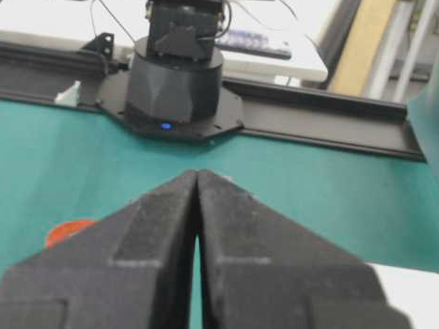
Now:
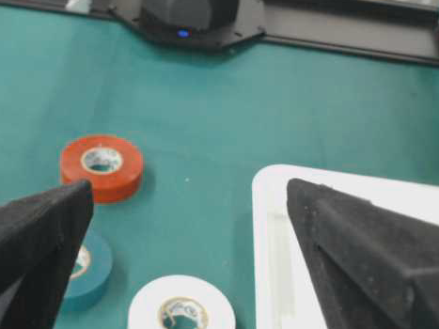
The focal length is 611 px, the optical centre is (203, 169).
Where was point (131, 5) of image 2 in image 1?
[116, 99]
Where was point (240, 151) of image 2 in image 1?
hidden
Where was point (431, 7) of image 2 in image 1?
[398, 105]
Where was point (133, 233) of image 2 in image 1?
hidden
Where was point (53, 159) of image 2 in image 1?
[38, 242]
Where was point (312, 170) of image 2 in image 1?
hidden
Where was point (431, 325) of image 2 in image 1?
on the gripper
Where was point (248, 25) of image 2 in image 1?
[227, 119]
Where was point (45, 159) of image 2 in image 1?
[30, 242]
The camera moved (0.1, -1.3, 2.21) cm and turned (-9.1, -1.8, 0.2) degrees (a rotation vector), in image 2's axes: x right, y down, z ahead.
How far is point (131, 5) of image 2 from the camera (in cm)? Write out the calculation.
Same point in image 1: (116, 99)
Lens distortion: small
Corrected for the turn = (116, 99) rotated by (9.1, 1.8, -0.2) degrees = (133, -1)
Disparity in y = -1 - 5 = -6 px, too small to triangulate
Depth ≈ 75.3 cm
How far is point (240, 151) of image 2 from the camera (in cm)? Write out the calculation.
Same point in image 1: hidden, so can't triangulate
Depth ≈ 59.6 cm
